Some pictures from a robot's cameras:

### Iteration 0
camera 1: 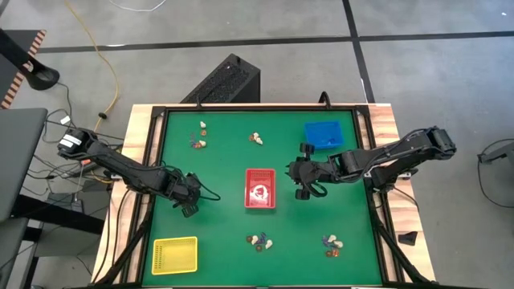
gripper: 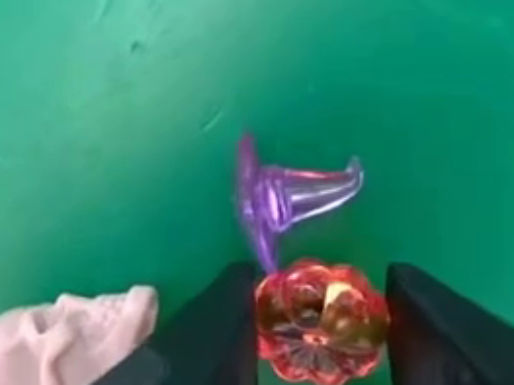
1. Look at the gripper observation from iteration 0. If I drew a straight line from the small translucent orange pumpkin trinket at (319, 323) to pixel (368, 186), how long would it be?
0.03m.

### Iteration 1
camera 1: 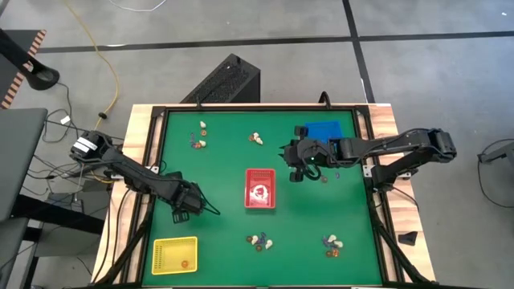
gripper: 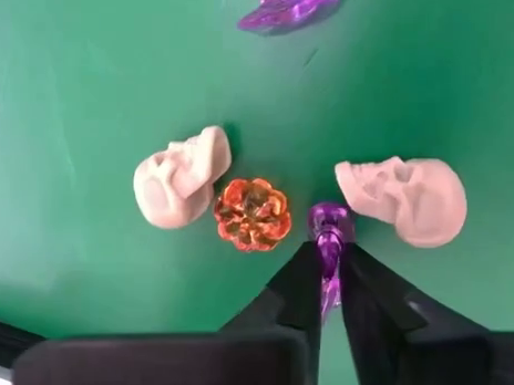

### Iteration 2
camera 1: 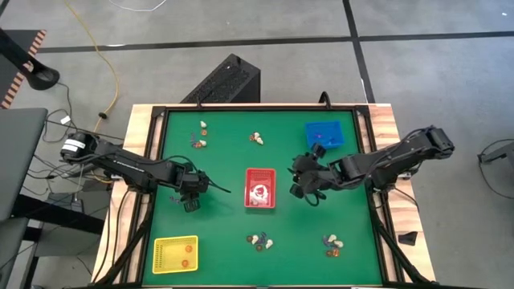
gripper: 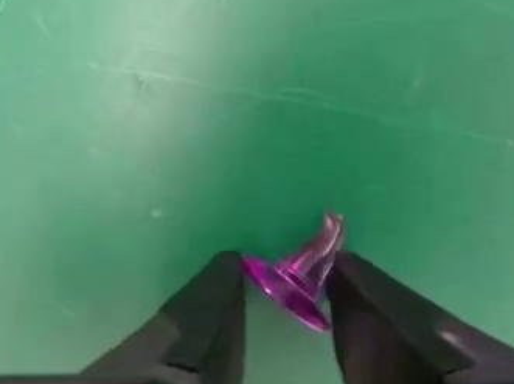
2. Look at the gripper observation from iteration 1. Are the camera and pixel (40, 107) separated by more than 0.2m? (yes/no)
No.
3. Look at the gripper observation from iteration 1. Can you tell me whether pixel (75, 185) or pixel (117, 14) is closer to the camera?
Pixel (117, 14).
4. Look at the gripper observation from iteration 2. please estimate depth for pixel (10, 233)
0.11m.
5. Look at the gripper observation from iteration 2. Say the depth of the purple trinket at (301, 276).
0.11m.
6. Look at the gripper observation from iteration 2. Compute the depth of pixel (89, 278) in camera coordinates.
0.11m.
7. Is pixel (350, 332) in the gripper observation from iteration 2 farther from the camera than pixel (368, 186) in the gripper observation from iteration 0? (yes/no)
No.
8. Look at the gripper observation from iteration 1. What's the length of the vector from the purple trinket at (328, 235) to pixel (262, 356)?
0.07m.
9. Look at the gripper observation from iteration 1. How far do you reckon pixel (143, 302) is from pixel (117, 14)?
0.10m.
